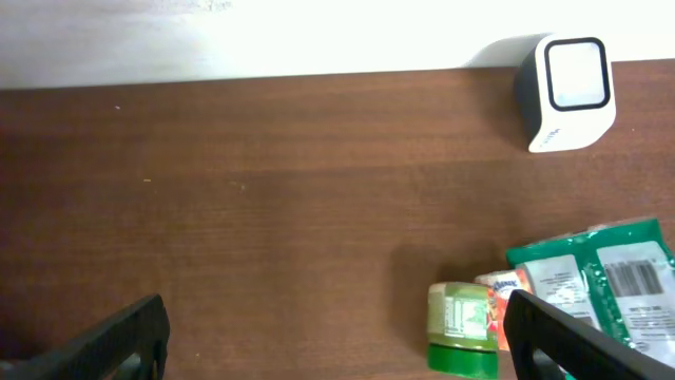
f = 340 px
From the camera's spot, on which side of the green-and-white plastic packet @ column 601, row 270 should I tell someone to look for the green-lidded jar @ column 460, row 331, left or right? left
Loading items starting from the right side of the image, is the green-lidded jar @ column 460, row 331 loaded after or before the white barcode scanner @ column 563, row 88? after
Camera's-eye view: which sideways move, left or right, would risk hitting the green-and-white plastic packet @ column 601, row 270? right
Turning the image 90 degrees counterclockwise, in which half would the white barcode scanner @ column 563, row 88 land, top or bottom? top
